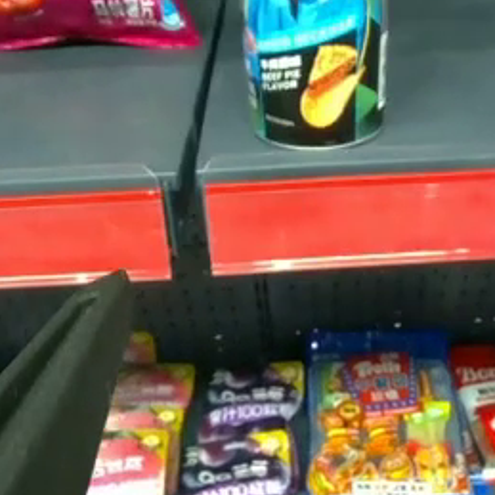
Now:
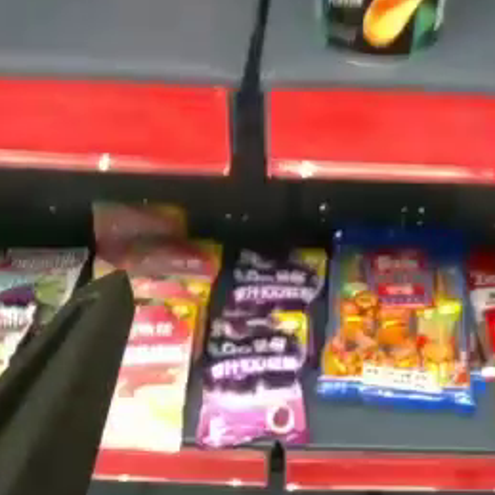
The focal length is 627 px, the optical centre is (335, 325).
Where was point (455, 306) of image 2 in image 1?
[445, 407]
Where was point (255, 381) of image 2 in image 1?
out of view
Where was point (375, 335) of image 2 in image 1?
[363, 446]
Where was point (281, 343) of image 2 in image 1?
[263, 465]
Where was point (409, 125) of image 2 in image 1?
[361, 206]
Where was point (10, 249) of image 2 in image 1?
out of view
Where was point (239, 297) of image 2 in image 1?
[215, 420]
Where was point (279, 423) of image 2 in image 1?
out of view
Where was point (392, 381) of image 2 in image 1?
out of view
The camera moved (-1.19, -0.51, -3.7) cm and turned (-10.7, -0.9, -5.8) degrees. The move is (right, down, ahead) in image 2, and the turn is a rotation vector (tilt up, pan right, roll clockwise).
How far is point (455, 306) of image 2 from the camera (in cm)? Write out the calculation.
Match in image 1: (445, 407)
Lens distortion: small
With the camera's turn undone = (445, 407) rotated by (10.7, 0.9, 5.8) degrees = (451, 301)
Shift in y = 301 - 306 = -5 px, too small to triangulate
Depth by eye ~ 68.8 cm
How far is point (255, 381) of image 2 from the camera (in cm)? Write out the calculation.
Match in image 1: out of view, so can't triangulate
Depth by eye ~ 63.9 cm
